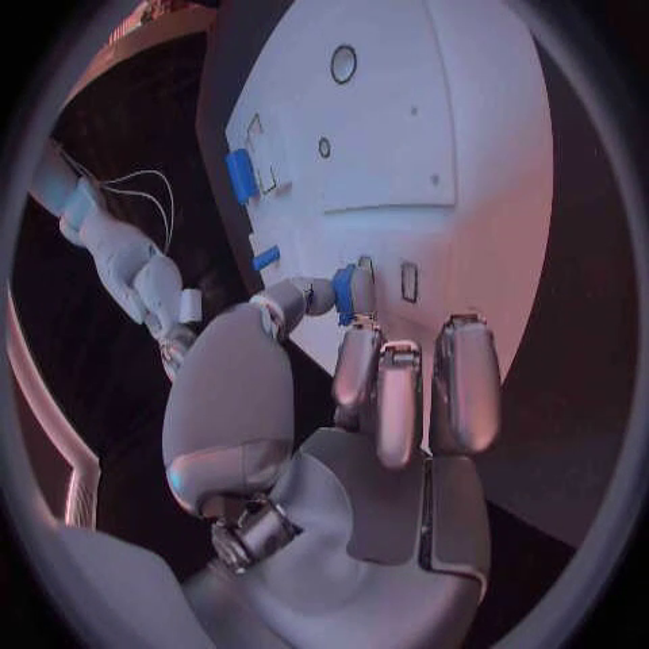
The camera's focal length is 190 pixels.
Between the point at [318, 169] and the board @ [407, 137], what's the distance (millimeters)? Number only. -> 80
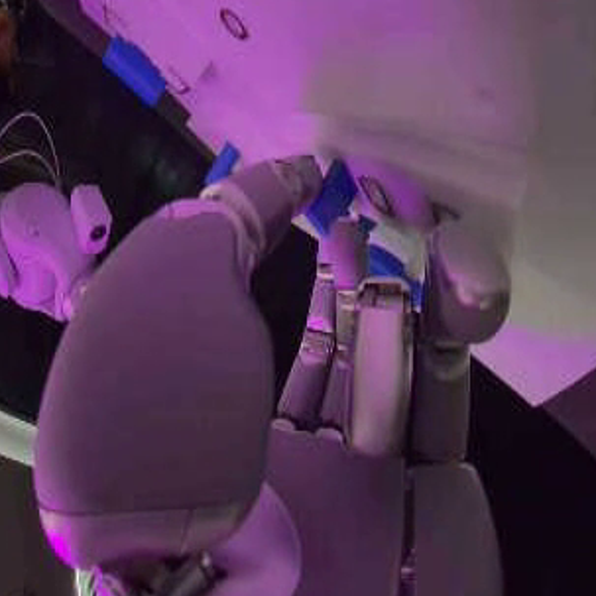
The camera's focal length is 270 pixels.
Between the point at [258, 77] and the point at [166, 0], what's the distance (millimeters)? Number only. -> 60
